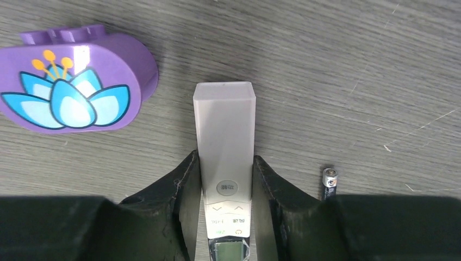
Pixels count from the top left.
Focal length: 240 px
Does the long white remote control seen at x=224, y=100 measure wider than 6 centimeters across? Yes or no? No
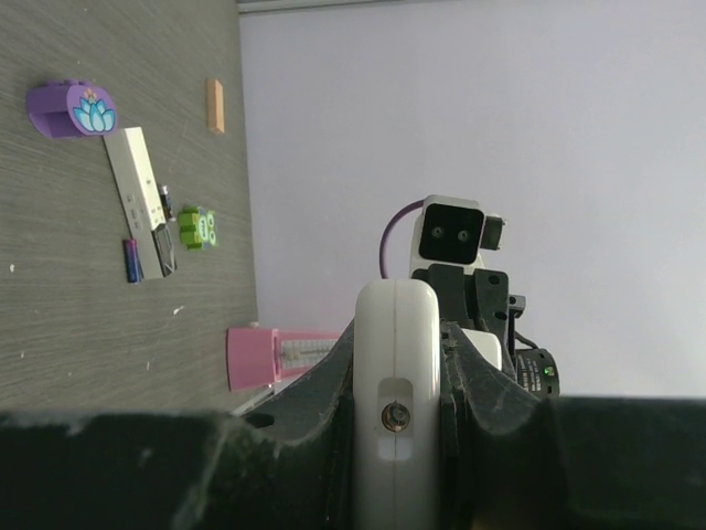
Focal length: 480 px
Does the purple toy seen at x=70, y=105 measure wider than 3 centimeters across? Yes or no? Yes
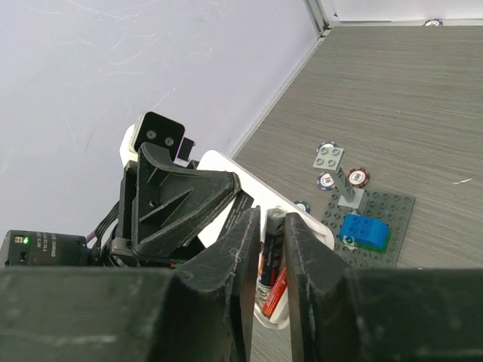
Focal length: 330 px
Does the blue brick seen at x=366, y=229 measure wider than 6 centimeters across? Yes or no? No
